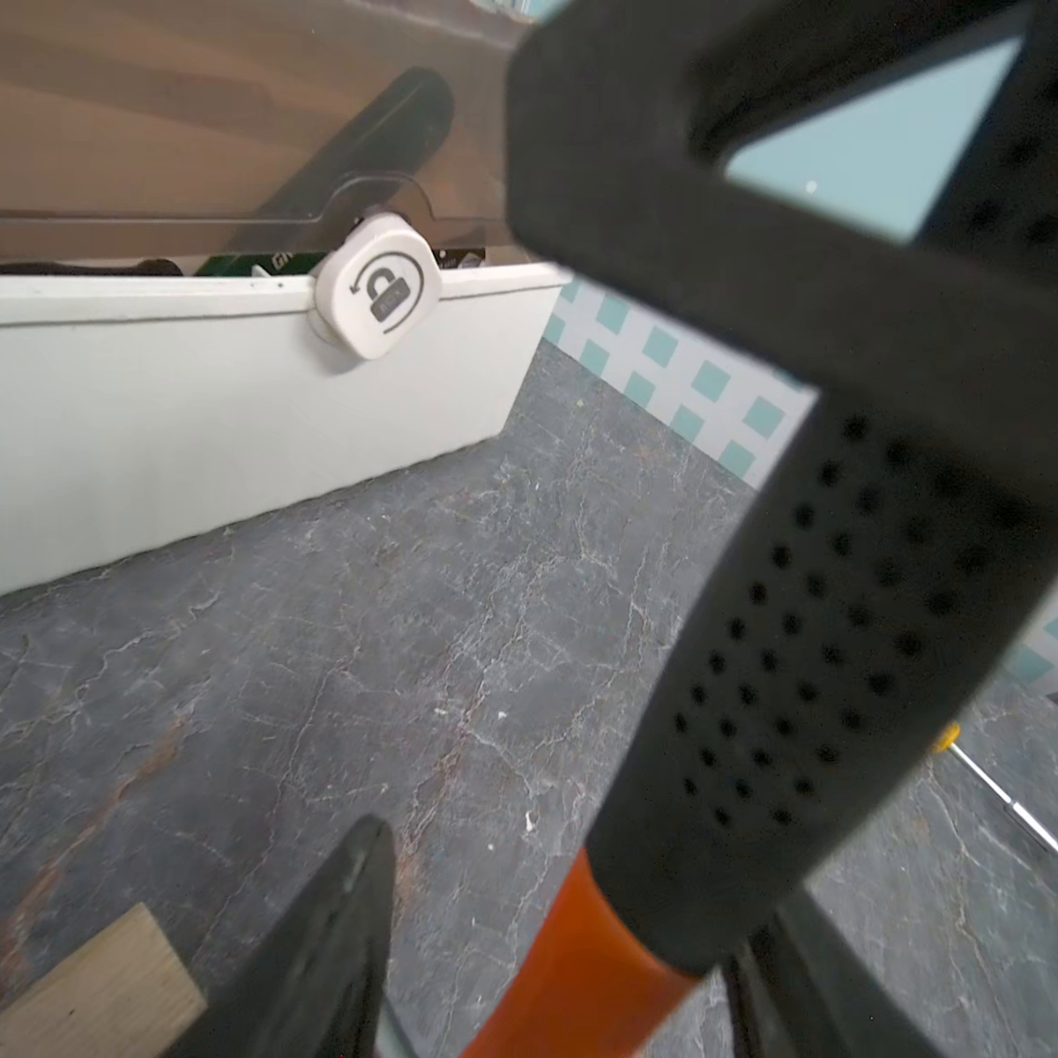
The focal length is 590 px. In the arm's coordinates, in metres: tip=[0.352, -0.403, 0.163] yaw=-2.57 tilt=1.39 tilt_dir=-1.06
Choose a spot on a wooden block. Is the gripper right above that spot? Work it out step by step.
Wooden block: pixel (115, 1001)
Where the gripper would land: (549, 848)
Offset right in the image: about -0.075 m
Offset up in the image: about 0.002 m
Image right, in the arm's axes = (cos(yaw), sin(yaw)) = (cos(-2.57), sin(-2.57)) = (-0.841, -0.541)
Image up, in the arm's axes = (-sin(yaw), cos(yaw)) = (0.541, -0.841)
Move = offset right * image right + offset up * image up = -0.075 * (-0.841, -0.541) + 0.002 * (0.541, -0.841) = (0.064, 0.039) m
Target = tip + move = (0.352, -0.403) + (0.064, 0.039) = (0.416, -0.364) m
Length of the move = sqrt(0.064^2 + 0.039^2) = 0.075 m
Lined up (within 0.02 m)? 0.075 >= 0.02, so no
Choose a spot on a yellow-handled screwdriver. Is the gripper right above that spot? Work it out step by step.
Yellow-handled screwdriver: pixel (1044, 835)
Where the gripper would land: (549, 848)
Offset right in the image: about 0.367 m
Offset up in the image: about 0.124 m
Image right, in the arm's axes = (cos(yaw), sin(yaw)) = (cos(-2.57), sin(-2.57)) = (-0.841, -0.541)
Image up, in the arm's axes = (-sin(yaw), cos(yaw)) = (0.541, -0.841)
Move = offset right * image right + offset up * image up = 0.367 * (-0.841, -0.541) + 0.124 * (0.541, -0.841) = (-0.242, -0.303) m
Target = tip + move = (0.352, -0.403) + (-0.242, -0.303) = (0.110, -0.706) m
Length of the move = sqrt((-0.242)^2 + (-0.303)^2) = 0.388 m
Lined up (within 0.02 m)? 0.388 >= 0.02, so no
